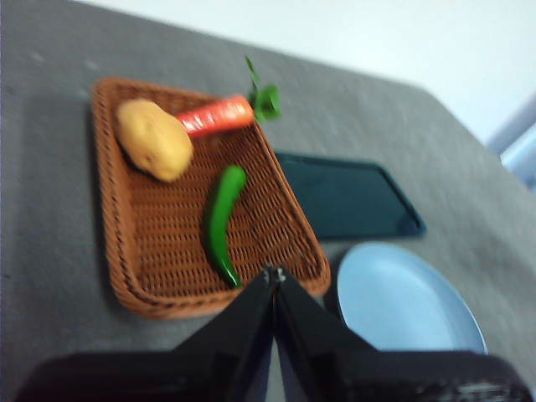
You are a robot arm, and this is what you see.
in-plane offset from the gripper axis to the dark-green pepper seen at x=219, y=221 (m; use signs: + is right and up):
(-0.06, -0.08)
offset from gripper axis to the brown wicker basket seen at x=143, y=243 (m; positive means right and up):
(-0.12, -0.09)
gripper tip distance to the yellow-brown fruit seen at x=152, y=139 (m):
0.29
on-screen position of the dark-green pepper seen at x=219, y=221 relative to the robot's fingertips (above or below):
above
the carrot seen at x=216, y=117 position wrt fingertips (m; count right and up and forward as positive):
(-0.07, 0.01, 0.35)
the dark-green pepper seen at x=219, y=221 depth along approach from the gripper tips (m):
0.24
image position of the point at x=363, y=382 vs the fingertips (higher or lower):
lower
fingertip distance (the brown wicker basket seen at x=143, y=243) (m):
0.25
